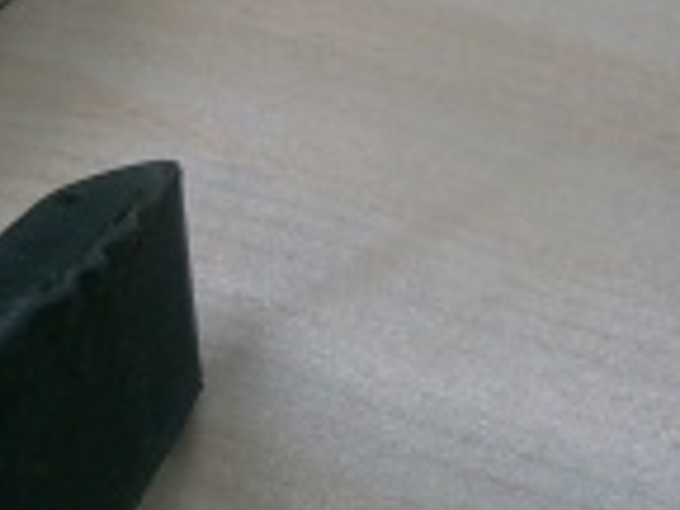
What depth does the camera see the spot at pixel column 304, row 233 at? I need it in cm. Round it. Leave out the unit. 11
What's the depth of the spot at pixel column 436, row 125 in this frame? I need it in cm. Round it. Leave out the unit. 12
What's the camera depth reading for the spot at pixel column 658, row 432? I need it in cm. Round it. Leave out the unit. 10
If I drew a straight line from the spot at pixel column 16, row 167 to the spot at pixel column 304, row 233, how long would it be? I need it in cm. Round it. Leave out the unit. 4
